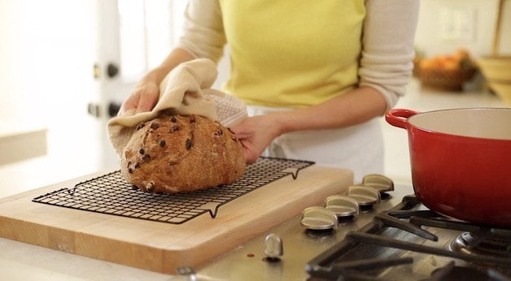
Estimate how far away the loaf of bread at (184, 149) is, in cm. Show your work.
Edges: (121, 154), (244, 154)
Physical size ≈ 17.1 cm
Size in pixels = 244 - 121 = 123 px
Focal length ≈ 660 px
Distance = focal length · physical size / size in pixels = 660 · 17.1 / 123 = 91.8 cm
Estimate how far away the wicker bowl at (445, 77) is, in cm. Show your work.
Edges: (413, 72), (475, 75)
Physical size ≈ 24.2 cm
Size in pixels = √((475 - 413)² + (75 - 72)²) = 62 px
Distance = focal length · physical size / size in pixels = 660 · 24.2 / 62 = 257.6 cm
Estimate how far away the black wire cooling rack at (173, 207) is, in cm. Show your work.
Edges: (33, 202), (297, 175)
Physical size ≈ 37.1 cm
Size in pixels = √((297 - 33)² + (202 - 175)²) = 265 px
Distance = focal length · physical size / size in pixels = 660 · 37.1 / 265 = 92.4 cm
